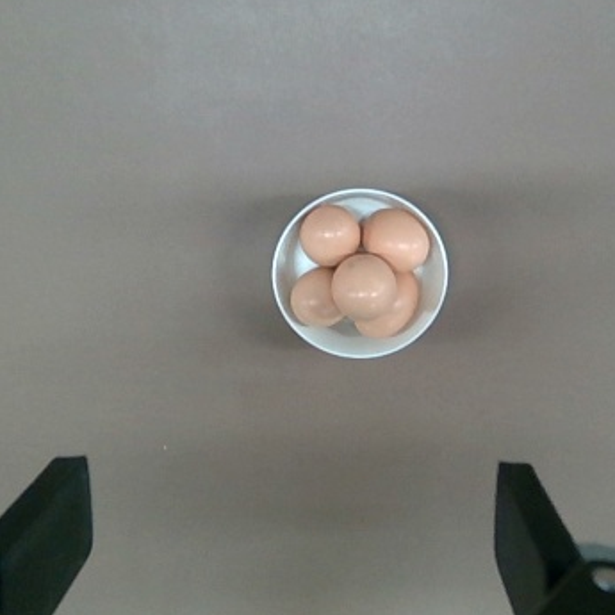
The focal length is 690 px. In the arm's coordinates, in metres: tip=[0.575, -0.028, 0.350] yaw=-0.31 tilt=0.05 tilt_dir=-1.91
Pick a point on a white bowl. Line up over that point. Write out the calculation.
White bowl: at (337, 339)
Where the gripper would land: (324, 242)
Error right in the picture ≈ 0.007 m
Error up in the picture ≈ -0.074 m
Picture right, in the arm's axes = (cos(yaw), sin(yaw)) = (cos(-0.31), sin(-0.31)) = (0.952, -0.305)
Picture up, in the arm's axes = (-sin(yaw), cos(yaw)) = (0.305, 0.952)
Move = error right * picture right + error up * picture up = 0.007 * (0.952, -0.305) + (-0.074) * (0.305, 0.952) = (-0.016, -0.073) m
New position = tip + move = (0.575, -0.028) + (-0.016, -0.073) = (0.559, -0.101) m
Length of the move = sqrt((-0.016)^2 + (-0.073)^2) = 0.075 m
Lined up to begin with (within 0.02 m)? 0.075 >= 0.02, so no
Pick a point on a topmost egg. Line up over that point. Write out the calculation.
Topmost egg: at (330, 230)
Where the gripper would land: (324, 242)
Error right in the picture ≈ 0.004 m
Error up in the picture ≈ 0.008 m
Picture right, in the arm's axes = (cos(yaw), sin(yaw)) = (cos(-0.31), sin(-0.31)) = (0.952, -0.305)
Picture up, in the arm's axes = (-sin(yaw), cos(yaw)) = (0.305, 0.952)
Move = error right * picture right + error up * picture up = 0.004 * (0.952, -0.305) + 0.008 * (0.305, 0.952) = (0.006, 0.006) m
New position = tip + move = (0.575, -0.028) + (0.006, 0.006) = (0.581, -0.022) m
Length of the move = sqrt(0.006^2 + 0.006^2) = 0.008 m
Lined up to begin with (within 0.02 m)? 0.008 < 0.02, so yes
